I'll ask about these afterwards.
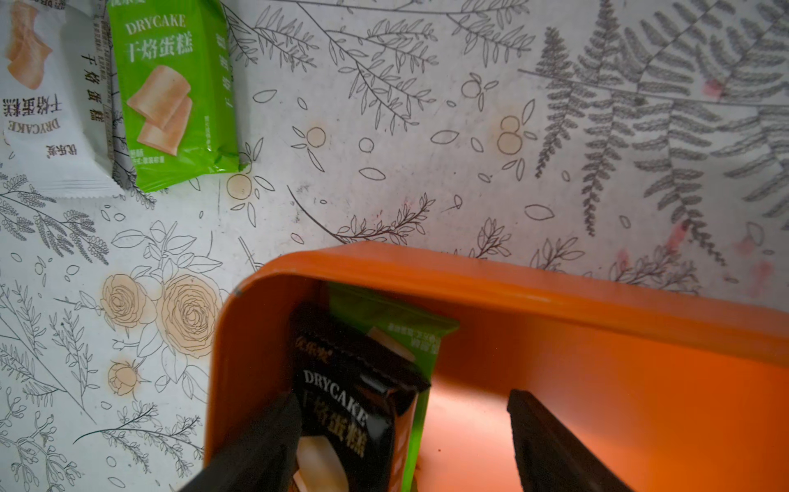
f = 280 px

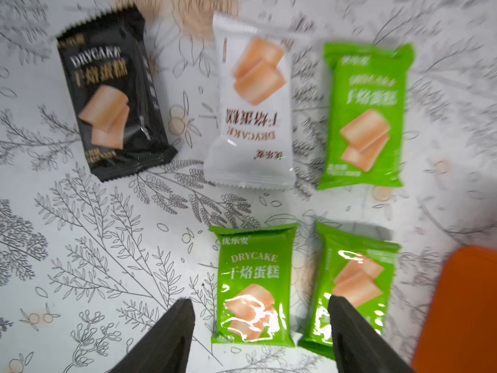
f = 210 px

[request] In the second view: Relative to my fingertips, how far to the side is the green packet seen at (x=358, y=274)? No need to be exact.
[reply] 62mm to the right
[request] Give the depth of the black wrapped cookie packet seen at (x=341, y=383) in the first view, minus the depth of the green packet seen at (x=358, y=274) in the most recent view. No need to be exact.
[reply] -40mm
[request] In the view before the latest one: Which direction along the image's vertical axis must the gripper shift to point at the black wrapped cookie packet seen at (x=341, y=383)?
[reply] up
